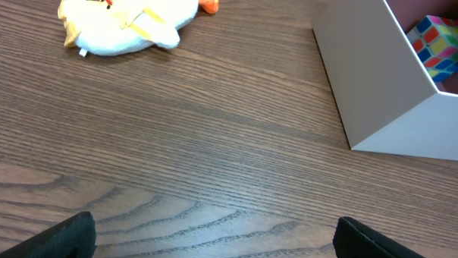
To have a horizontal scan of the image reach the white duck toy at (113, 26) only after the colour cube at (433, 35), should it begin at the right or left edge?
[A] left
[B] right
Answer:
[B] right
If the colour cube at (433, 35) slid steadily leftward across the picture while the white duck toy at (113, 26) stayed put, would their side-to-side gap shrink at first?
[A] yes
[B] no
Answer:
[A] yes
